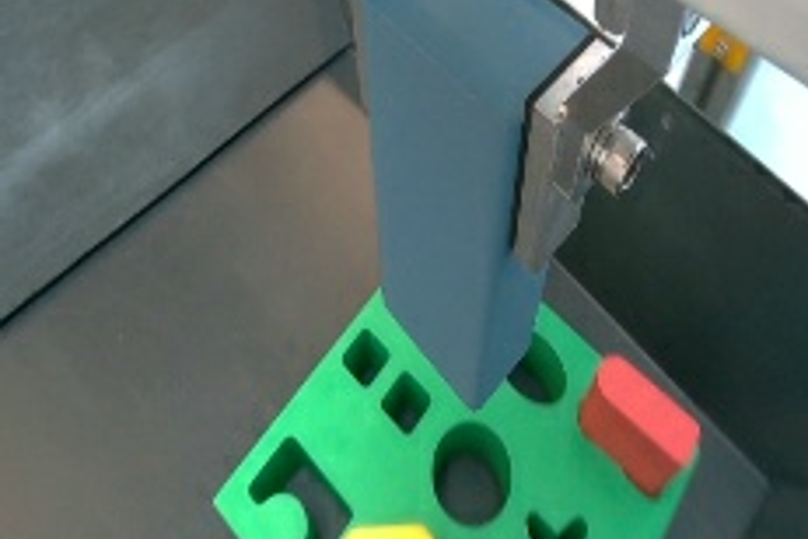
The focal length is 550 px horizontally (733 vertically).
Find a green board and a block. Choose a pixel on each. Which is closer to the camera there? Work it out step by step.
Green board: at (376, 418), depth ≈ 37.2 cm
Block: at (627, 414), depth ≈ 32.3 cm
Compare the depths: 32.3 < 37.2
Closer: block
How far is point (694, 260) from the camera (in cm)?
39.6
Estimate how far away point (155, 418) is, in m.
0.420
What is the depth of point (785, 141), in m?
0.526
